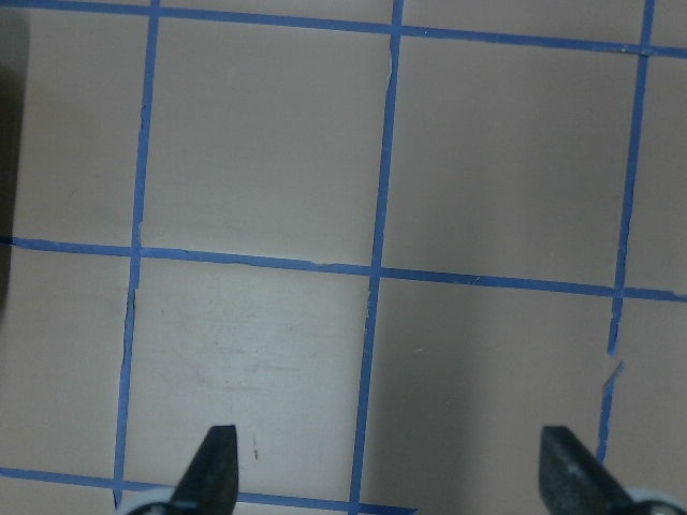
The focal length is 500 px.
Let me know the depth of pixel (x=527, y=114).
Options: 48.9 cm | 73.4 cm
48.9 cm
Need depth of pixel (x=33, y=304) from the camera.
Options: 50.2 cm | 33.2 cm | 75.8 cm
50.2 cm
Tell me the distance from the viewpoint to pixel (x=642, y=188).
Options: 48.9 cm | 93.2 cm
48.9 cm
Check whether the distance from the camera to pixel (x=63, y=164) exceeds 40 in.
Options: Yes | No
No
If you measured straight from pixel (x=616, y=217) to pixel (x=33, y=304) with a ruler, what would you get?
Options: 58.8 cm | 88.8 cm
58.8 cm
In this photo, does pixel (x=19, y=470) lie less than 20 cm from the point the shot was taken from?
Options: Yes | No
No
